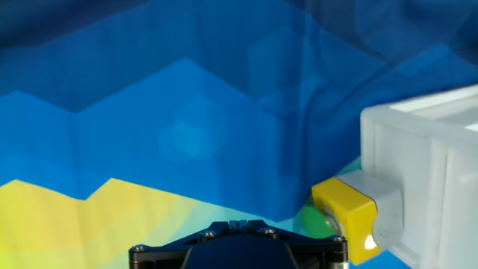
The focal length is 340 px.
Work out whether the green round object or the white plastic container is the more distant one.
The green round object sits farther back.
